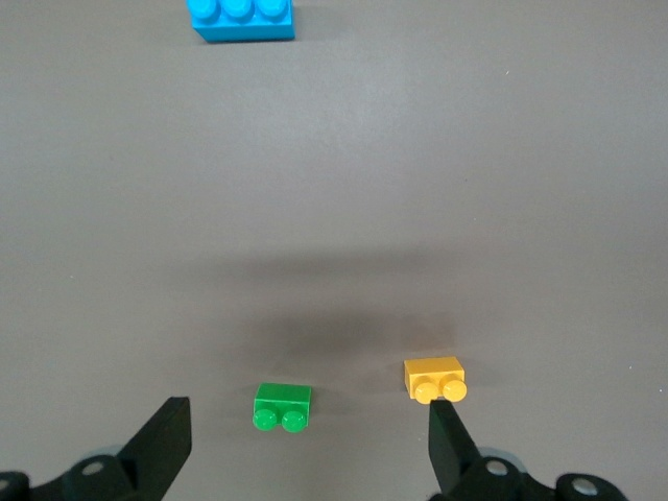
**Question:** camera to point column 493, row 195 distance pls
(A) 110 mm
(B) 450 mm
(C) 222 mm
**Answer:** B

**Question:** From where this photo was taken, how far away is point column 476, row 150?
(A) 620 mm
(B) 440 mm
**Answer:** B

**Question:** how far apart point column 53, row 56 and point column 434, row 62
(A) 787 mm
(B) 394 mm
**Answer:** B

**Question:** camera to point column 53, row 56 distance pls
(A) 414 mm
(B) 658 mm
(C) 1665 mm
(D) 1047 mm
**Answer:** A

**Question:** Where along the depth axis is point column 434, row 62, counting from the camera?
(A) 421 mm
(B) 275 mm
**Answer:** A

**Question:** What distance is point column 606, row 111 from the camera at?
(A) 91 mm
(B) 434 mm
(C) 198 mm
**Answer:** B

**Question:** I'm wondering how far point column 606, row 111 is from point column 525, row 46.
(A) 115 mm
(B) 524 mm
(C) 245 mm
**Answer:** A

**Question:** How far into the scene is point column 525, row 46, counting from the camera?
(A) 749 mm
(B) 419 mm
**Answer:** B

